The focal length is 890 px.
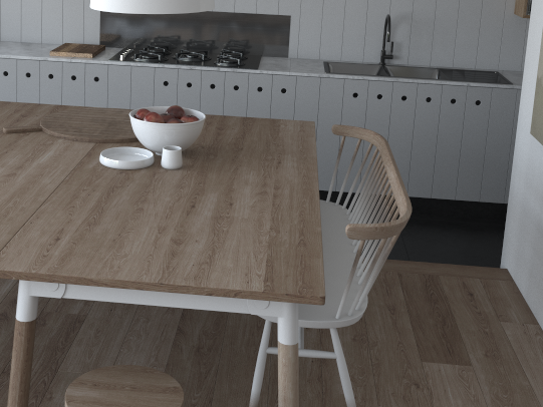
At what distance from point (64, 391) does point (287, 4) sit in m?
3.54

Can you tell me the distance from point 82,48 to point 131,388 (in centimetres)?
384

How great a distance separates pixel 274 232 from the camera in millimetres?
2864

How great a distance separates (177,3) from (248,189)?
0.74 m

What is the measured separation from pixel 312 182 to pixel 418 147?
8.23ft

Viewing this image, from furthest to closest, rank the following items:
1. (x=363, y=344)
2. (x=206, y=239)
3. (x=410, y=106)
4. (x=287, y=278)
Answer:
(x=410, y=106) > (x=363, y=344) > (x=206, y=239) > (x=287, y=278)

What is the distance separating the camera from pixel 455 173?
580cm

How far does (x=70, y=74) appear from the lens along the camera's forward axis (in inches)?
224

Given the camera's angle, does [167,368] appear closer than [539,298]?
Yes

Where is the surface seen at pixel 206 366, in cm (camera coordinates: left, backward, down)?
(26, -356, 63)

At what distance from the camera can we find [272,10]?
6.06m

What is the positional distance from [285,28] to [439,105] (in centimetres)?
121

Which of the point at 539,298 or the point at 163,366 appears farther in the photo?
the point at 539,298

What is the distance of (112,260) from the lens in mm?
2559

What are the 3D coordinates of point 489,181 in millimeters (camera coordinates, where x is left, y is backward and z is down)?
(-1389, -5812, -147)

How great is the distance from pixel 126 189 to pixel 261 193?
1.59 ft

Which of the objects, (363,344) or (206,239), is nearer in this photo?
(206,239)

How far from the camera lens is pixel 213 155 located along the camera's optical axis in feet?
12.0

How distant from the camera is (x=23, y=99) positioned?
18.8 feet

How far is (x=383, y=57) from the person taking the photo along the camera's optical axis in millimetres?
6077

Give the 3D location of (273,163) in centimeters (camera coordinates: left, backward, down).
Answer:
(-1, -361, -16)

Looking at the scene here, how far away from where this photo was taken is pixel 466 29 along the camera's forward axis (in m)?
6.06

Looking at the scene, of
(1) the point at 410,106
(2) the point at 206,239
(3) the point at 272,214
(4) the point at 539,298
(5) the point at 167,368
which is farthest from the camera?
(1) the point at 410,106
